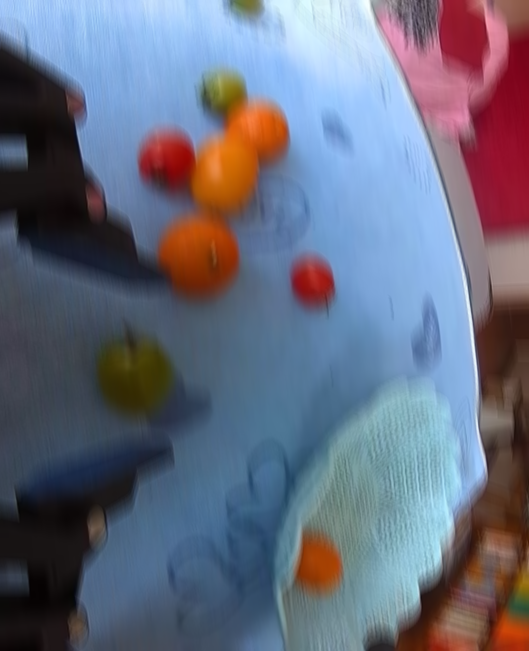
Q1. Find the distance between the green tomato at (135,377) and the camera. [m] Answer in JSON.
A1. {"estimate_m": 0.132}

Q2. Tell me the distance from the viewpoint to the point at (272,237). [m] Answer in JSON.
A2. {"estimate_m": 0.216}

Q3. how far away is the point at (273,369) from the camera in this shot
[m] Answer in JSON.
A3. {"estimate_m": 0.210}

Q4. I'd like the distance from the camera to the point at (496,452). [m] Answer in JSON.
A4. {"estimate_m": 2.184}

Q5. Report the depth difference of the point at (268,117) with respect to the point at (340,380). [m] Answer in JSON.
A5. {"estimate_m": -0.066}

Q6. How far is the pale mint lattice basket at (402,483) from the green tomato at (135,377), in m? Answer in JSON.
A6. {"estimate_m": 0.254}

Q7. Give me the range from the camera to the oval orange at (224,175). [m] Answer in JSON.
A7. {"estimate_m": 0.163}

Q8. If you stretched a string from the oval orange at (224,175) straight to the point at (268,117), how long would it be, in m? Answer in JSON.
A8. {"estimate_m": 0.056}

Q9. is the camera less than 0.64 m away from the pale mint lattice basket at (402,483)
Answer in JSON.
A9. {"estimate": true}

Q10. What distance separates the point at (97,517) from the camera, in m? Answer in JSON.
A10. {"estimate_m": 0.068}

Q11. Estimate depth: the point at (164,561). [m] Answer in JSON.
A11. {"estimate_m": 0.153}

